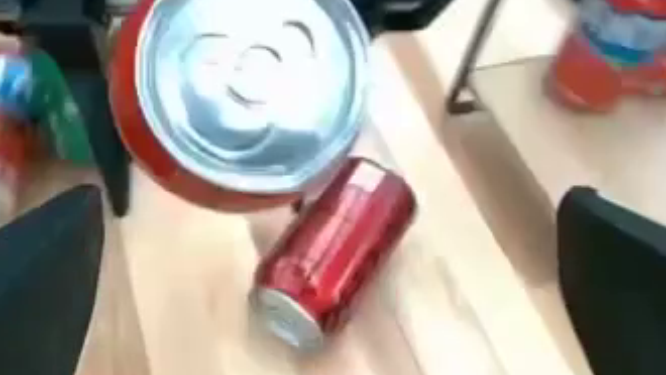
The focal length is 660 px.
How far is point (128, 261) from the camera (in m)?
0.44
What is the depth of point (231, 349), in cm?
41.0
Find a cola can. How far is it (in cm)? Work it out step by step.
Position in the image: (336, 244)
Endpoints: (273, 334), (386, 169)
Span in the image = sqrt((386 - 273)^2 + (334 - 169)^2) = 200 px
Real span ≈ 12.7 cm
Depth = focal length * real span / span in the image = 660 * 12.7 / 200 = 41.9 cm
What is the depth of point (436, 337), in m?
0.43
